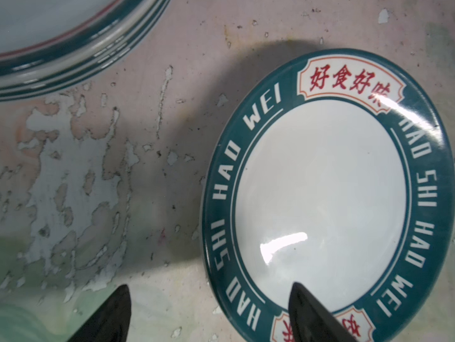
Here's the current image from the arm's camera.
To aim the arm at the green-rimmed plate at (326,193), jog it 8.9 cm right and 0.4 cm up.
The forward offset of the green-rimmed plate at (326,193) from the gripper's fingertips along the tool axis is 6.9 cm.
